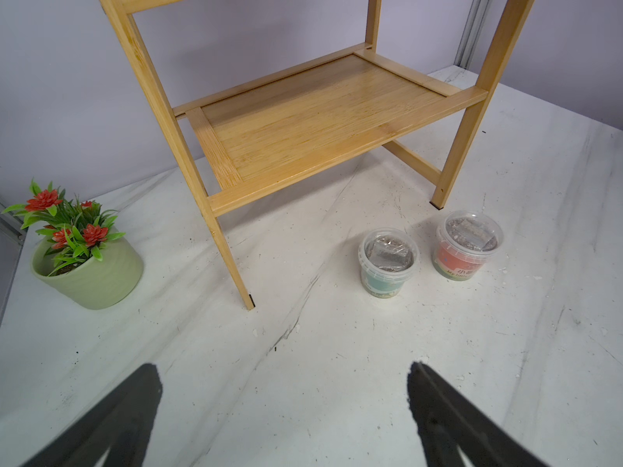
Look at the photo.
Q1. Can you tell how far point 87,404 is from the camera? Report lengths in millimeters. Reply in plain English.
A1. The estimated depth of point 87,404 from the camera is 290 millimeters.

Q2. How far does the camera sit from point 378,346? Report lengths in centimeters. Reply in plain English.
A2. The distance from the camera to point 378,346 is 32.5 centimeters.

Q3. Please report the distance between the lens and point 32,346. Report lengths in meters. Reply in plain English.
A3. Looking through the camera, point 32,346 is about 0.332 meters away.

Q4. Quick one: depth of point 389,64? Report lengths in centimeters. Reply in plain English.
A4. The depth of point 389,64 is 39.0 centimeters.

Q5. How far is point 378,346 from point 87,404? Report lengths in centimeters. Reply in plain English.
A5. In the real scene, point 378,346 and point 87,404 are separated by 35.4 centimeters, point to point.

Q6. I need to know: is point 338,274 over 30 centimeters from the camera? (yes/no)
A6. yes

